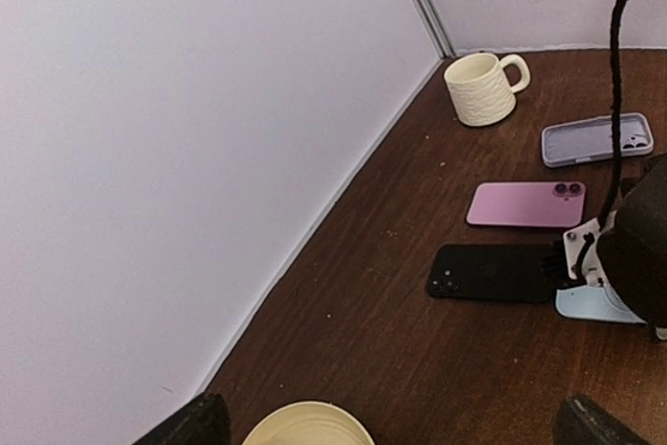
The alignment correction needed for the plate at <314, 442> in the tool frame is 8.3cm to the left and 29.5cm down.
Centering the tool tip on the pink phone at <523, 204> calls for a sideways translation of 16.0cm to the right.
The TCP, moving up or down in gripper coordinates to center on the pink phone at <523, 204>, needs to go 9.9cm down.
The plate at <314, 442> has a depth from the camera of 38.3cm.
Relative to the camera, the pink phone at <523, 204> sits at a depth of 47.6cm.
